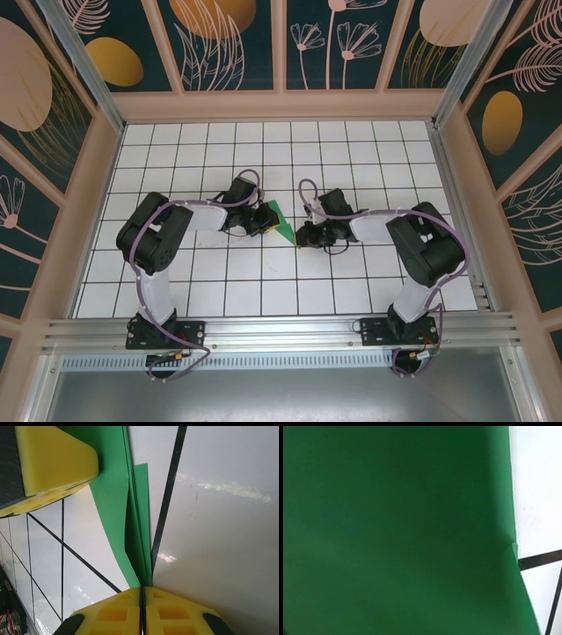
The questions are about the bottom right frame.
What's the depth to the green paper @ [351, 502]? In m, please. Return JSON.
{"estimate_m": 0.060}
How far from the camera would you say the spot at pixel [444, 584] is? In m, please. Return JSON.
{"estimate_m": 0.075}
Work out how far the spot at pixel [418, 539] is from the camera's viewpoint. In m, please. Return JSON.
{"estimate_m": 0.069}
